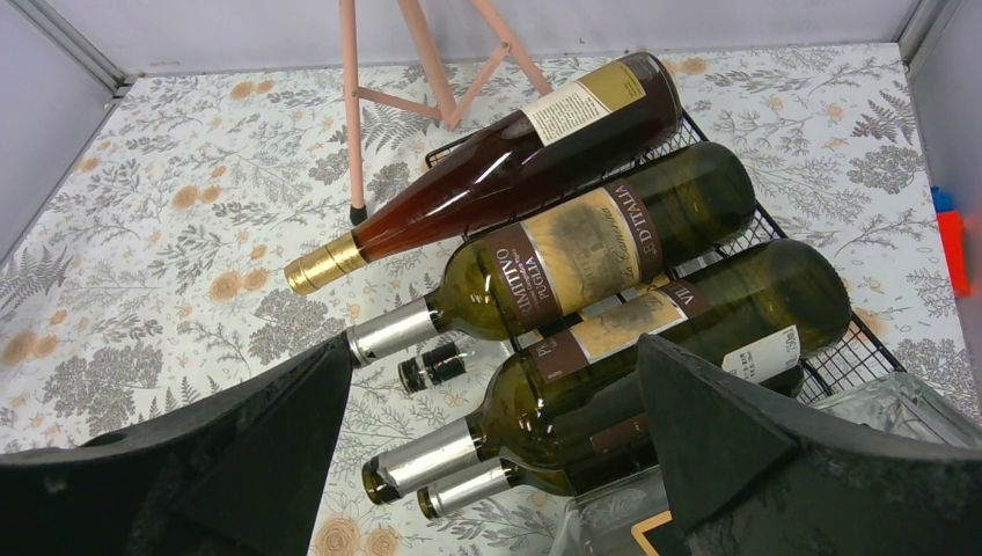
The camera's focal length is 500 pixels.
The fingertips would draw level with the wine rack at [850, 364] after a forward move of 13.1 centimeters.
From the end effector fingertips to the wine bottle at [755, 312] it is 18.8 centimeters.
